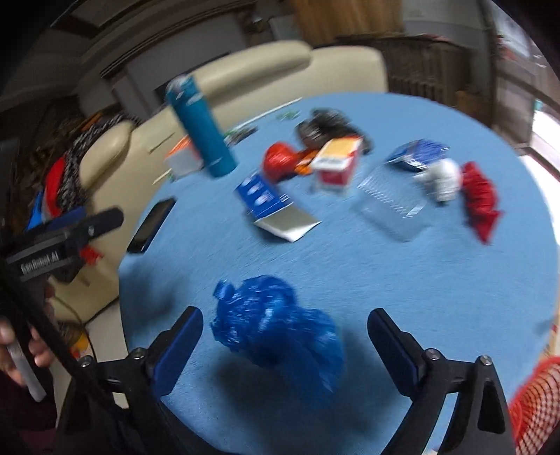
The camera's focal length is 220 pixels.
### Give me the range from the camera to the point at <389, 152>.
299 millimetres

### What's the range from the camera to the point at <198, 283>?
248 millimetres

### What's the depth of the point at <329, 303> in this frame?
186 millimetres

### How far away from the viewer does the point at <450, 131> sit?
300 millimetres

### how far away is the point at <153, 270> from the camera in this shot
292 millimetres

